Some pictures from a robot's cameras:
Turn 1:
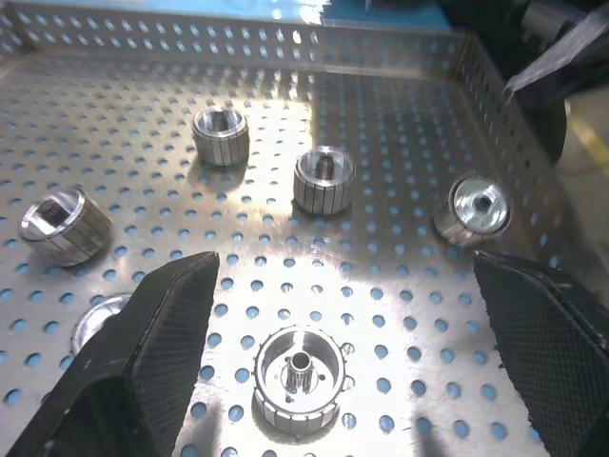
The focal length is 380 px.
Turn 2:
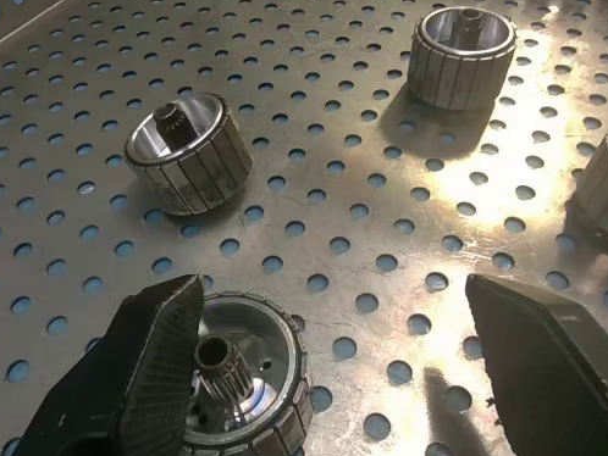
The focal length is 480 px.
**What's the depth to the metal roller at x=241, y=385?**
9.5 cm.

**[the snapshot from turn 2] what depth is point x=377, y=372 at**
12.2 cm.

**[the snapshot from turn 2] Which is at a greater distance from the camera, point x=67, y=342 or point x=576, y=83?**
Point x=576, y=83.

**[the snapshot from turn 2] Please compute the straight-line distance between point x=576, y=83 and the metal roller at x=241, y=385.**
18.4 cm.

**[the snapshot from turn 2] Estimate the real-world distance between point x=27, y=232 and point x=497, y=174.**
16.2 cm.

